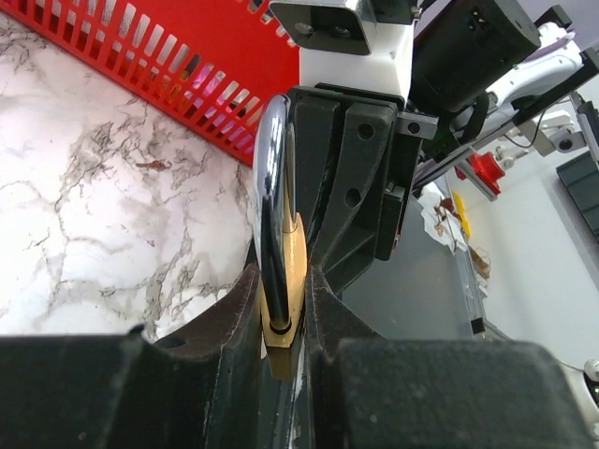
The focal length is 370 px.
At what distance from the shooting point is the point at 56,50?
41.1cm

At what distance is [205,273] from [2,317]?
7.04 inches

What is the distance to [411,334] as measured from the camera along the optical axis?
0.611 metres

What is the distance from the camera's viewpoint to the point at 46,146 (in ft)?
1.149

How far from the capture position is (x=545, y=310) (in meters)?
2.181

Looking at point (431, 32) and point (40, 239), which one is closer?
point (431, 32)

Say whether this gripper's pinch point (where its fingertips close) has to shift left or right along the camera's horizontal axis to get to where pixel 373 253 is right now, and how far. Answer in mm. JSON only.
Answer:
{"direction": "right", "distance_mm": 51}

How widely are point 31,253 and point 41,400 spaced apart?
0.335 metres

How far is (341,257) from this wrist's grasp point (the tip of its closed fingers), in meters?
0.060

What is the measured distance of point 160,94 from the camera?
0.461 m

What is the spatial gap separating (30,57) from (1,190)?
0.172 metres

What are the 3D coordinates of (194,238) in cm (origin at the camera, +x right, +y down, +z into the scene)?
(-12.2, 1.0, 41.6)

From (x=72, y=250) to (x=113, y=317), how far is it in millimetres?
70

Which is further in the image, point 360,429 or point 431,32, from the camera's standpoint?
point 431,32

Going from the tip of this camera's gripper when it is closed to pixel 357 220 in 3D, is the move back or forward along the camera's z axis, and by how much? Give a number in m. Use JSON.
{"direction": "forward", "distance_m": 0.066}

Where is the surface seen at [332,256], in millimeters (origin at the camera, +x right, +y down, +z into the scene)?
(17, 15, 201)

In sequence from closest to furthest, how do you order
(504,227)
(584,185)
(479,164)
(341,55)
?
(341,55), (479,164), (584,185), (504,227)

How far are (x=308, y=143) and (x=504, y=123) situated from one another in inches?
16.41

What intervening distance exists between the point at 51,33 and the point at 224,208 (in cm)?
26.4

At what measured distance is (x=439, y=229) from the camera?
88.8cm

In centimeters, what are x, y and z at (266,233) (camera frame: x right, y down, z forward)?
(-1.0, 0.1, 10.3)

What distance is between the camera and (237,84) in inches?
17.06

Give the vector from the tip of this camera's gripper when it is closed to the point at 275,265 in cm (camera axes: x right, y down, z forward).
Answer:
(-0.1, -0.8, -4.2)

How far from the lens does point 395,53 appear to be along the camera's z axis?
17.5cm

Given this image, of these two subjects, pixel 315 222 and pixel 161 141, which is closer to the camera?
pixel 315 222

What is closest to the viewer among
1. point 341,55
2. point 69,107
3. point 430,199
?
point 341,55

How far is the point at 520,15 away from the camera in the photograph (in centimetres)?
21.4
